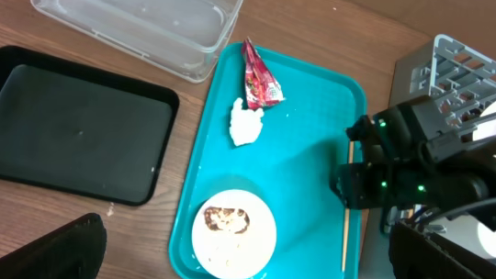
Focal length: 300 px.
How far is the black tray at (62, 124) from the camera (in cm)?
44.4
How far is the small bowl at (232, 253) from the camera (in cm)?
44.6
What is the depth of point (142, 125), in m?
0.478
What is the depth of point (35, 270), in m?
0.065
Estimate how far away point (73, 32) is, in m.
0.496
